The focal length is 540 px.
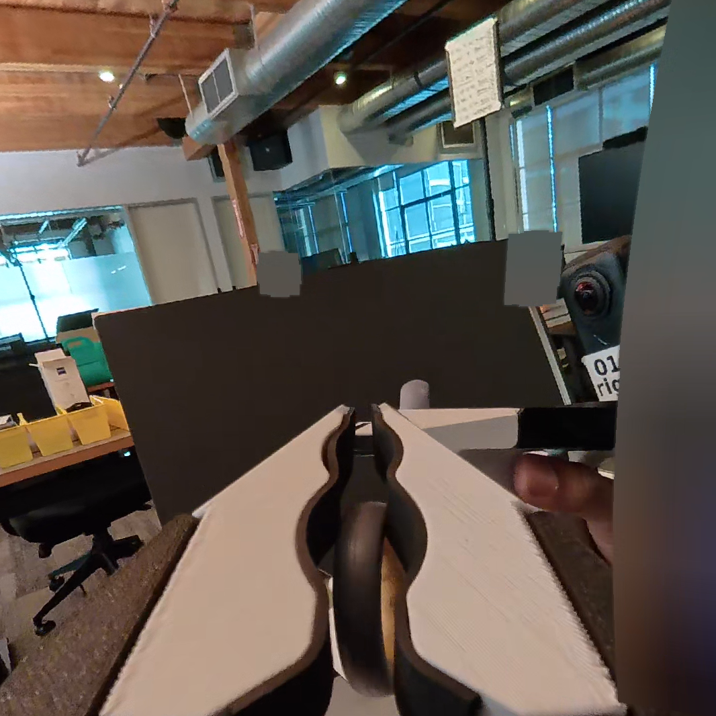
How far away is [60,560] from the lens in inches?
103.13

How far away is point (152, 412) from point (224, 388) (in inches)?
2.62

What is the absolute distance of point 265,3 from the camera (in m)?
4.772

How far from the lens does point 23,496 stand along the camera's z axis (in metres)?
1.544

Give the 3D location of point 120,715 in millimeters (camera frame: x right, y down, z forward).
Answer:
(-28, 42, 57)

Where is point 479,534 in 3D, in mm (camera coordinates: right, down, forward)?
(21, 31, 86)

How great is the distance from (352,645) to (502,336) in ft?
1.799

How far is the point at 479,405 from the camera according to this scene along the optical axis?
1.904 feet

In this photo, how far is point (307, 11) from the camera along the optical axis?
4.124 meters

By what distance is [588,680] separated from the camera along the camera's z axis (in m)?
0.061

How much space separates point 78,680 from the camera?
6.1 centimetres

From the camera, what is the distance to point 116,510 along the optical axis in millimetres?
2035
